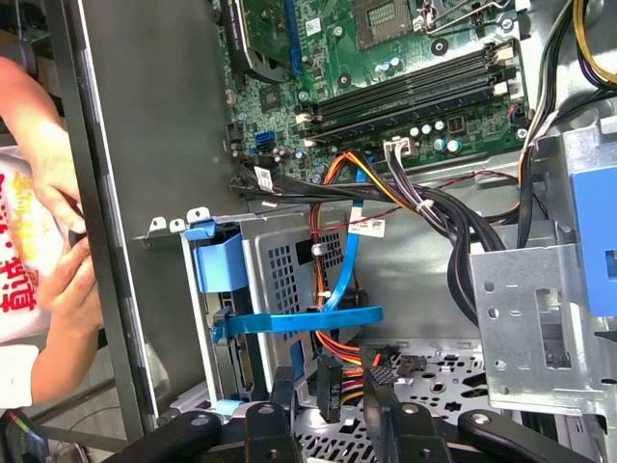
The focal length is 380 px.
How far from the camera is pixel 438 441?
94 mm

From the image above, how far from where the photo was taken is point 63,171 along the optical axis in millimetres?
450

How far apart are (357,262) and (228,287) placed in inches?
6.25

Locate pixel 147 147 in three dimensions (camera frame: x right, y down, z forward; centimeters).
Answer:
(-11.1, -6.2, 26.8)

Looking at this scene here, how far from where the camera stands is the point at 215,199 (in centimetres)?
33.4

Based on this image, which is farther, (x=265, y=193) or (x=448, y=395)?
(x=265, y=193)

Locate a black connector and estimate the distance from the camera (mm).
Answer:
(327,381), 164 mm

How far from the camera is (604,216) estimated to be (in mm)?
115

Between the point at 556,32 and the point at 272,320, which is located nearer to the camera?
the point at 272,320

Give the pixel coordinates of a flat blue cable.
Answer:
(350, 241)

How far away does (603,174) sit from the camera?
11.4cm

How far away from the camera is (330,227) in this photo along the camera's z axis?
29.4 centimetres

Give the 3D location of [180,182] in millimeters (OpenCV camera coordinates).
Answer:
(-97, -41, 297)

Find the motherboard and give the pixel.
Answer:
(386, 57)

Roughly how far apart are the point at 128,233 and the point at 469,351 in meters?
0.262

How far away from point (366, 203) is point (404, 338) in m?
0.128

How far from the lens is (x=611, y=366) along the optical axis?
125 mm

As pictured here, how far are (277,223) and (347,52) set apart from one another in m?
0.159

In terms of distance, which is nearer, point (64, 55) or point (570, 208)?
point (570, 208)

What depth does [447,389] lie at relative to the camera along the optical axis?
24.9cm
